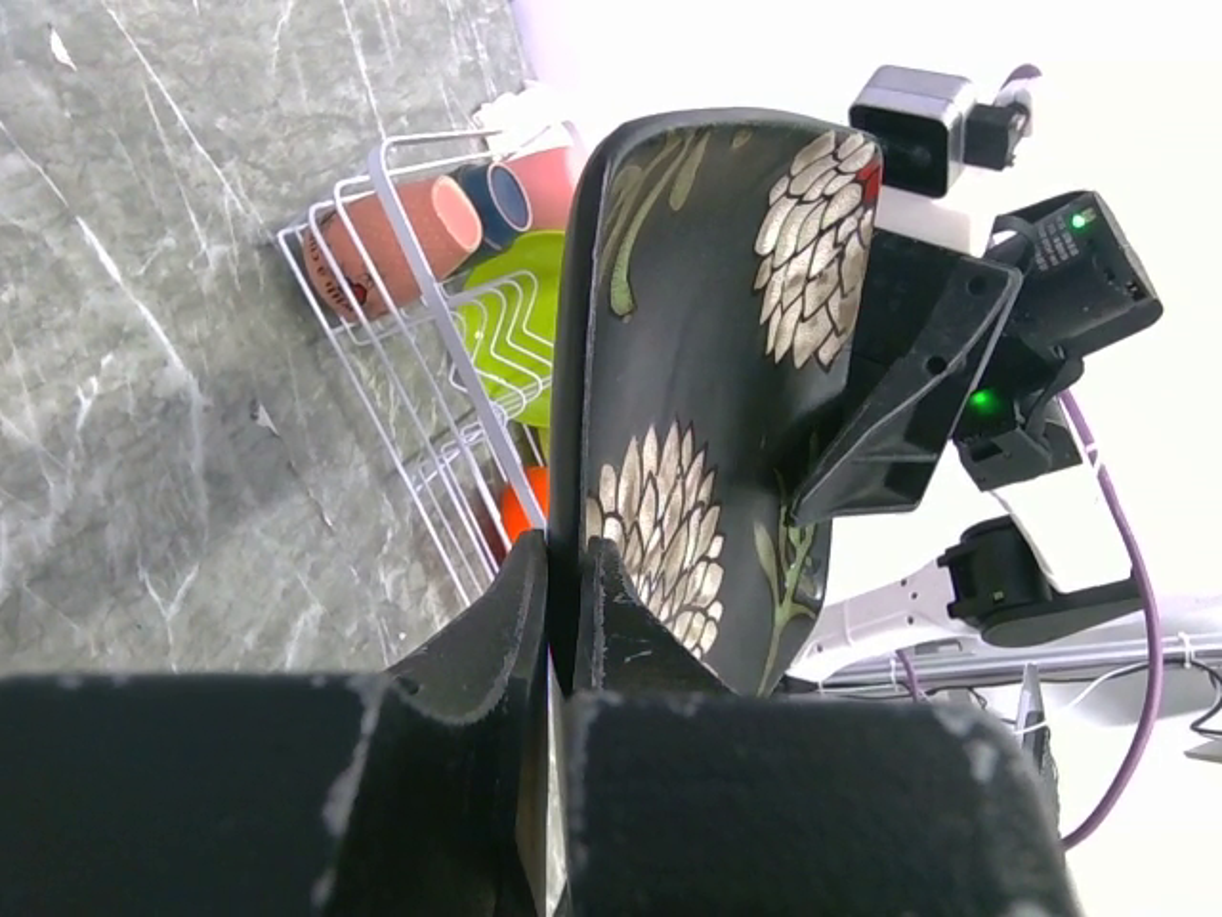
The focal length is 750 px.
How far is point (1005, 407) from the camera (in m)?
0.38
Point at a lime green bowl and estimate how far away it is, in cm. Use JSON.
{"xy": [506, 323], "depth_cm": 57.0}
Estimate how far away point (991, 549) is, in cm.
61.3
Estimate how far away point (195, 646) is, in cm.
35.4
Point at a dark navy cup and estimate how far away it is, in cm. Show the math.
Pixel: (493, 190)
Opposite edges: (485, 165), (506, 247)
Apparent span = √((506 − 485)² + (247 − 165)²) = 85 px
Physical span ≈ 5.4 cm
Depth = focal length × physical span / apparent span = 750 × 5.4 / 85 = 47.6 cm
